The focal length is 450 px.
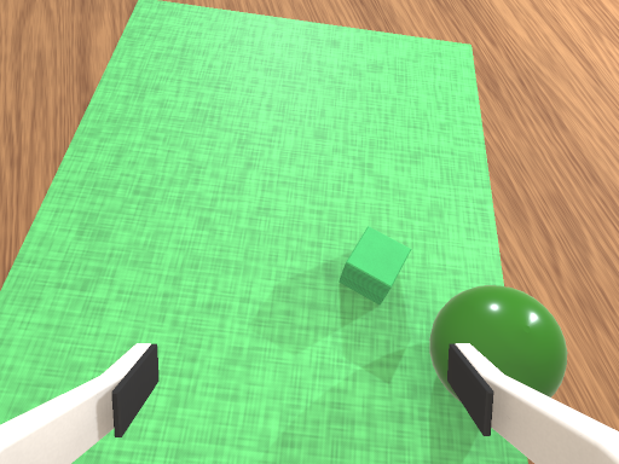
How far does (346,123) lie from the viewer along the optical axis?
13.90 inches

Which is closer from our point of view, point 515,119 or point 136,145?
point 136,145

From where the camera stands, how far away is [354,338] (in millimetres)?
268

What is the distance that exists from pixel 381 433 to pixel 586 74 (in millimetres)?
373

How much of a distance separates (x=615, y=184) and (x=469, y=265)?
0.152m

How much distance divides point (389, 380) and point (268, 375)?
69 mm

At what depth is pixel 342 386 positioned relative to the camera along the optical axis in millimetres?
253

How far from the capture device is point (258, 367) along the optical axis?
0.254 m

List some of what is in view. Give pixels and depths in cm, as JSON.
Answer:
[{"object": "ball", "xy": [502, 336], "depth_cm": 20.8}, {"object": "cube", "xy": [374, 265], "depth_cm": 26.0}]

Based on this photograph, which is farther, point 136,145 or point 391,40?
point 391,40

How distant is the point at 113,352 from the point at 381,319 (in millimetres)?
157

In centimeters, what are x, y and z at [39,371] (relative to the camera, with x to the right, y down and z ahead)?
(-14.6, 7.6, 24.3)

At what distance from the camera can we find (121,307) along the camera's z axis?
264 mm

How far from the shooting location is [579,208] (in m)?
0.333

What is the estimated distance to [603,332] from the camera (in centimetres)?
28.5

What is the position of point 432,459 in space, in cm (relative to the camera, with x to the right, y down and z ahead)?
(6.5, 12.1, 23.9)

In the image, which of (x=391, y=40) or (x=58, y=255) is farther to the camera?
(x=391, y=40)

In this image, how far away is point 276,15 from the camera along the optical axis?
16.28 inches
